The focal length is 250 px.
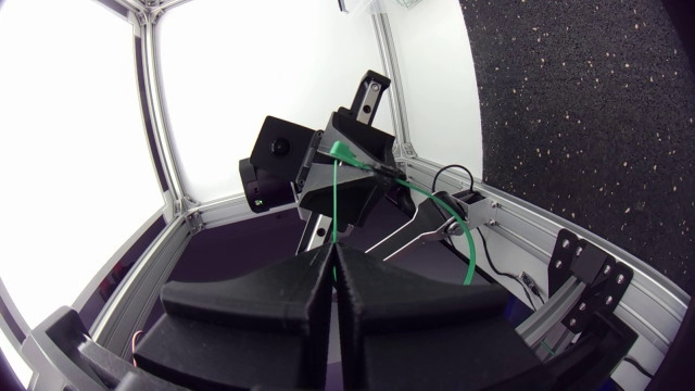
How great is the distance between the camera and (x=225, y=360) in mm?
31

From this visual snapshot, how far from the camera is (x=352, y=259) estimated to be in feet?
0.27

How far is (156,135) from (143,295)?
474mm

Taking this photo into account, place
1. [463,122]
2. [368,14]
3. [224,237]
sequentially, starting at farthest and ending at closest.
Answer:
[224,237] → [368,14] → [463,122]

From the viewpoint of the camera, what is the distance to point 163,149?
2.017 ft

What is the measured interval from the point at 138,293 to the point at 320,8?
2.961 ft

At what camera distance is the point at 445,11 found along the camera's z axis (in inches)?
16.08

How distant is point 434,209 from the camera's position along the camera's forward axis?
407 mm

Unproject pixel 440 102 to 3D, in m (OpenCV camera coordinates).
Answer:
(0.259, -0.203, 0.561)

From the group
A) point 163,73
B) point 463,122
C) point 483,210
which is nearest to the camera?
point 483,210

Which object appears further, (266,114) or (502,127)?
(266,114)

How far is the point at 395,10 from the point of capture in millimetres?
591

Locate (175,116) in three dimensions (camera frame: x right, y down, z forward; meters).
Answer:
(-0.509, -0.208, 0.636)

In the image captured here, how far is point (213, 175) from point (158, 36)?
52.7 cm

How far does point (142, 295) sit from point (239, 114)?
1.848 feet

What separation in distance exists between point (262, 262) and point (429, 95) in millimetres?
2119

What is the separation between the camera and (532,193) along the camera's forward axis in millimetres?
331

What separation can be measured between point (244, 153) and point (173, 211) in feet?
0.98

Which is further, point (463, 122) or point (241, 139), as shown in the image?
point (241, 139)

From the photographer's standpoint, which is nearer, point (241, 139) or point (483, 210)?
point (483, 210)

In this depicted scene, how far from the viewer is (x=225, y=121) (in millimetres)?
682

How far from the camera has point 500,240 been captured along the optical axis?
45.0 cm

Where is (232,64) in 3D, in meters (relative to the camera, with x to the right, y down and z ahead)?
(-0.315, -0.358, 0.638)
